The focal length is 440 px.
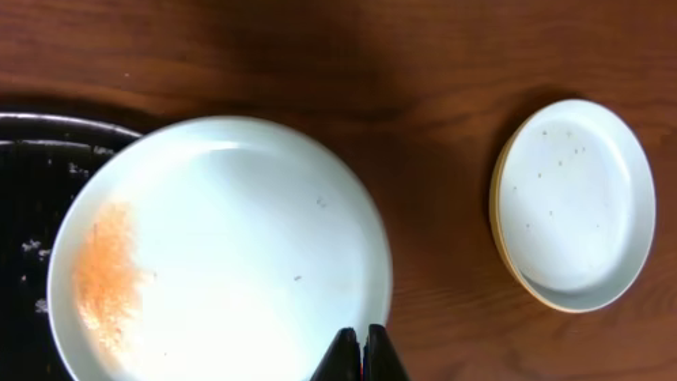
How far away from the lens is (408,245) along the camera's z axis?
1.123 feet

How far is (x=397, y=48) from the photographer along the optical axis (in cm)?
35.5

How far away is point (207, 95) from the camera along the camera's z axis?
0.300 m

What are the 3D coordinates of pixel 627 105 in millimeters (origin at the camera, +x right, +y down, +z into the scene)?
(300, -88, 446)

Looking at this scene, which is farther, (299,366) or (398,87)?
(398,87)

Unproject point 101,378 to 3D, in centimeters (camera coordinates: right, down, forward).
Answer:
(-13.3, 10.6, 24.9)

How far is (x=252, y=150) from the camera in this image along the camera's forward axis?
0.872 ft

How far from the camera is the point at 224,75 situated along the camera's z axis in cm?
30.5

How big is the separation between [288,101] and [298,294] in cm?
13.6

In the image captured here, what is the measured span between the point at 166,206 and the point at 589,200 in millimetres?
368

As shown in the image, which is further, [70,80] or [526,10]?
[526,10]

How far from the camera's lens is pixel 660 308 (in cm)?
43.8

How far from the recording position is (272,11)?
0.321 metres

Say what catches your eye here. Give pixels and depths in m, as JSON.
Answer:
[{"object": "table", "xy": [333, 42], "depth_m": 0.336}, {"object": "pale blue plate", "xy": [218, 280], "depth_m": 0.268}]

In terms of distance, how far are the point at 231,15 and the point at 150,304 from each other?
19.7 cm

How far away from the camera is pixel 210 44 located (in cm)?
30.3

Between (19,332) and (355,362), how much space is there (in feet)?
0.834

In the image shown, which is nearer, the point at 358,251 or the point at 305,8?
the point at 358,251
